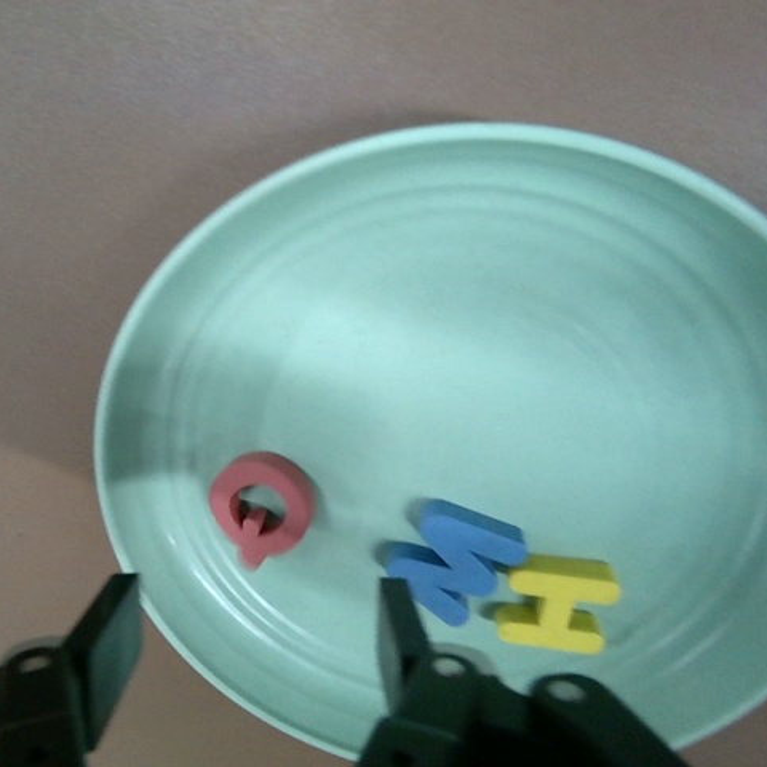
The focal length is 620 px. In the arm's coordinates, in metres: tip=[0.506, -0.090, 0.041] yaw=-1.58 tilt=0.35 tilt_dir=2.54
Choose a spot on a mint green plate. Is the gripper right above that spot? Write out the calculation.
Mint green plate: pixel (532, 326)
Spot straight below the gripper: (287, 544)
Gap right in the image ≈ 0.067 m
Gap up in the image ≈ 0.073 m
Image right, in the arm's axes = (cos(yaw), sin(yaw)) = (cos(-1.58), sin(-1.58)) = (-0.009, -1.000)
Image up, in the arm's axes = (-sin(yaw), cos(yaw)) = (1.000, -0.009)
Move = gap right × image right + gap up × image up = 0.067 × (-0.009, -1.000) + 0.073 × (1.000, -0.009) = (0.072, -0.068) m
Goal = tip + move = (0.506, -0.090) + (0.072, -0.068) = (0.578, -0.158) m
Distance to move = √(0.072² + (-0.068)²) = 0.099 m
Lined up (within 0.02 m)? 0.099 ≥ 0.02, so no
